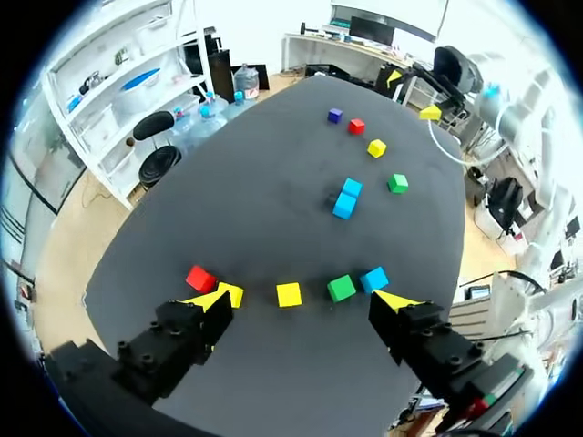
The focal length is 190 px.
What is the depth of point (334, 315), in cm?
26.2
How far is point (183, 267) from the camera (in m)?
0.277
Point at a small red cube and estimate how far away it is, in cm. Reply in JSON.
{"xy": [199, 279], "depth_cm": 24.4}
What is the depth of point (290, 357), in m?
0.229
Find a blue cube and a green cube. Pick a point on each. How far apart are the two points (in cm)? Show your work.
Blue cube: pixel (375, 279), depth: about 26.1 cm
Green cube: pixel (341, 289), depth: about 25.4 cm
Offset in the image plane: about 5.5 cm
Depth offset = 26.1 - 25.4 = 0.7 cm
Total distance = sqrt(offset in the image plane^2 + depth offset^2) = sqrt(5.5^2 + 0.7^2) = 5.5 cm
